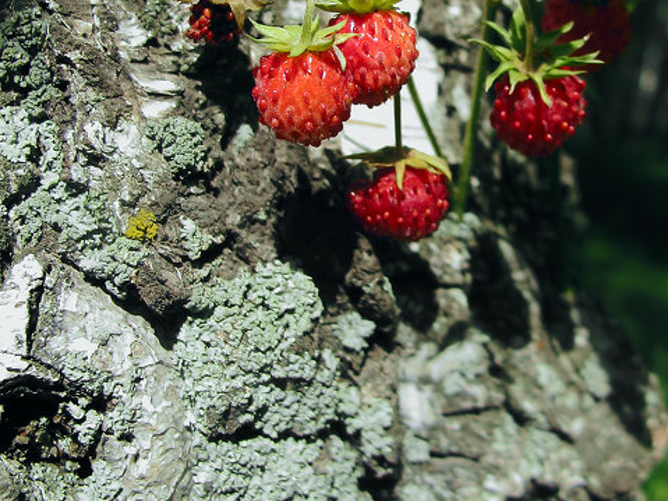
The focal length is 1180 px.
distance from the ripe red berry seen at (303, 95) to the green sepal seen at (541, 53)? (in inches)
1.5 inches
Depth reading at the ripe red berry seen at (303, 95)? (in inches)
5.3 inches
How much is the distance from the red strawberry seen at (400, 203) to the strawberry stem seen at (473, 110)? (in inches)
0.7 inches
